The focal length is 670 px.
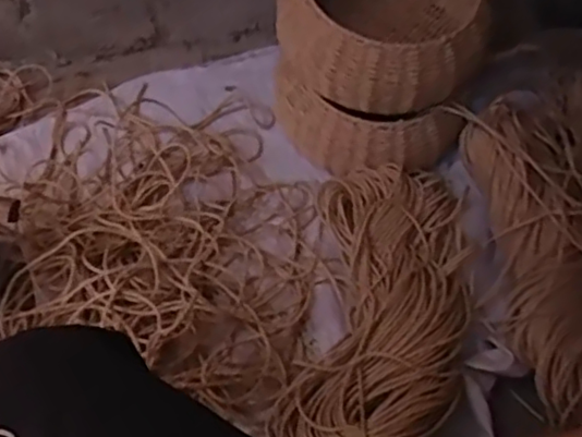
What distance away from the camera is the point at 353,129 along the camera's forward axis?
1038 mm

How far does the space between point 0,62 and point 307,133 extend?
22.44 inches

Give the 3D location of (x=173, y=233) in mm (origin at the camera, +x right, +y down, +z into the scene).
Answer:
(-178, 23, 1014)

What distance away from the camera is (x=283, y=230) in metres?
1.047

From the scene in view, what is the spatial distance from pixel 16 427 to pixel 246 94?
2.962ft

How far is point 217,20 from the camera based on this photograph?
1234 millimetres

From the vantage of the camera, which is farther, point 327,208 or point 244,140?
point 244,140

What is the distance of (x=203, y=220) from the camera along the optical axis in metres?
1.012

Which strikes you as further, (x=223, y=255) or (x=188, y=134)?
(x=188, y=134)

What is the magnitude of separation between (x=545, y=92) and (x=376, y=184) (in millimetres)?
387

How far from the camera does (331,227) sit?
993 mm

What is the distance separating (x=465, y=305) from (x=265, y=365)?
0.298m

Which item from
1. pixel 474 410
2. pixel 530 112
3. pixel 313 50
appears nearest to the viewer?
pixel 474 410

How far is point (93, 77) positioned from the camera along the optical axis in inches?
47.48

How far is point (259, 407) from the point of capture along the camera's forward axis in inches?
34.39

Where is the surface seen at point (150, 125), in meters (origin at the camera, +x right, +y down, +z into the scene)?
(-0.236, -0.156, 1.119)

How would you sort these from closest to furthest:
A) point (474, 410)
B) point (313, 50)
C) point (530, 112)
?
point (474, 410)
point (313, 50)
point (530, 112)

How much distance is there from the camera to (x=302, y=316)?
97.3cm

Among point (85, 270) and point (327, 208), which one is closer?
point (85, 270)

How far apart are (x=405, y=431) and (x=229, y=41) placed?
80.6cm

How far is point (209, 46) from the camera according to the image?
4.154ft

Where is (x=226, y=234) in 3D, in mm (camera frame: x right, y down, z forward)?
(-98, 25, 1012)

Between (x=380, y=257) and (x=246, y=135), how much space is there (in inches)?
13.03
